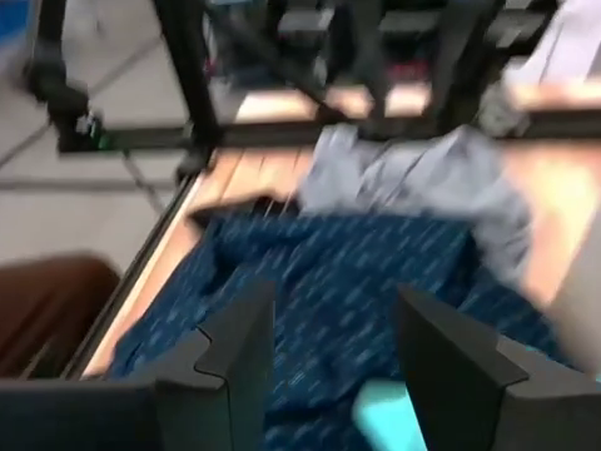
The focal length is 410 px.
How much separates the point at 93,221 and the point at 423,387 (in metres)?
1.98

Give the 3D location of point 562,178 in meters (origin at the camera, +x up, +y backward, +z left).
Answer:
(0.056, -0.478, -0.310)

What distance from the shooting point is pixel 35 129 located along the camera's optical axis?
8.759 ft

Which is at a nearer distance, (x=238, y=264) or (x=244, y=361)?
(x=244, y=361)

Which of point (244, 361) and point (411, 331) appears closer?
point (244, 361)

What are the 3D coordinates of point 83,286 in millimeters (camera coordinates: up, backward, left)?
(-95, -630, 342)

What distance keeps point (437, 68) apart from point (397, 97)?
1.477 ft

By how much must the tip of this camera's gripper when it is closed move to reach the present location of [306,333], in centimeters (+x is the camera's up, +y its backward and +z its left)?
(-4.4, -12.5, 0.6)

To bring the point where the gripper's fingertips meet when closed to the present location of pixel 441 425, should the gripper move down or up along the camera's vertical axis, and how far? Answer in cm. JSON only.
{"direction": "down", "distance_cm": 2.0}

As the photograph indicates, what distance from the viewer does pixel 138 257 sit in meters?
0.47

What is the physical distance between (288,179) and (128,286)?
24.1 centimetres

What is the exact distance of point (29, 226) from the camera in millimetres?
1853

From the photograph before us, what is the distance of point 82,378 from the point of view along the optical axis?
357 mm

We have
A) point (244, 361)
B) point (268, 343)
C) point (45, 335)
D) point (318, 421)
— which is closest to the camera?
point (244, 361)

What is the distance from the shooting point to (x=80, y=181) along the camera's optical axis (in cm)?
209.4

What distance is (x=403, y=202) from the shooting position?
38.5cm

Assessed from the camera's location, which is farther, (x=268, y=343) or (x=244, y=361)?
(x=268, y=343)

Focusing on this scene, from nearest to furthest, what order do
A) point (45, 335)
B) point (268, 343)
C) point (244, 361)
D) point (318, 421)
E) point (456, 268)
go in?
point (244, 361) < point (268, 343) < point (318, 421) < point (456, 268) < point (45, 335)

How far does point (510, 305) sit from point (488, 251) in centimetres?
10.7

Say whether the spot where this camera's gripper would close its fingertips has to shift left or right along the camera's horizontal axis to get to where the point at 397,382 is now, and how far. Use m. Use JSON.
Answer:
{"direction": "right", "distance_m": 0.042}

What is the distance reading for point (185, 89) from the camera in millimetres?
576

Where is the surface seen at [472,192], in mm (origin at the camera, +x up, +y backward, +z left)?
(31, -375, -159)

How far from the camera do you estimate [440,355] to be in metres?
0.08

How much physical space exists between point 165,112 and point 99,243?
1.09m

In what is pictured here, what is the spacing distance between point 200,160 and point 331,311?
43.1 cm

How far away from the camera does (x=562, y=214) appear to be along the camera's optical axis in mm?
434

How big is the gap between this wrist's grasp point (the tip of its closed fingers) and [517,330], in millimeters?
197
